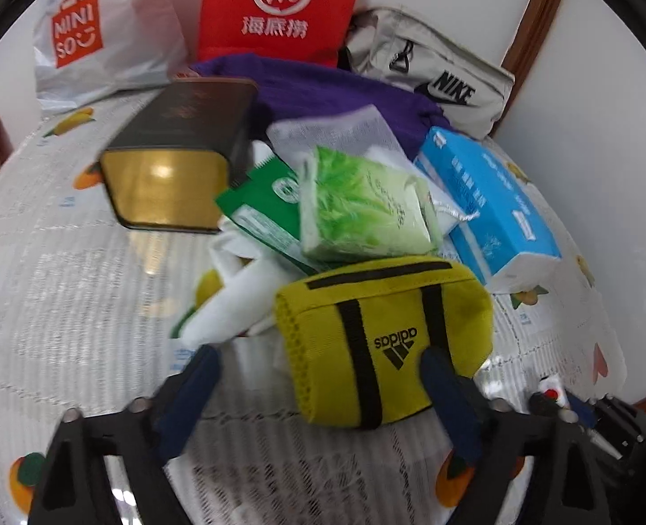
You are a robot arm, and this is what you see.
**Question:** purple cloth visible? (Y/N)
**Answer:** Y.

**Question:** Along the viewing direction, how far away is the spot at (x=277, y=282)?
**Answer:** Approx. 0.126m.

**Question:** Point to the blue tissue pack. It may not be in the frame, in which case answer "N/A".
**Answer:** (x=489, y=205)

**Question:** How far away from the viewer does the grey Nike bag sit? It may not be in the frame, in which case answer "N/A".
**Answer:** Approx. 0.357m.

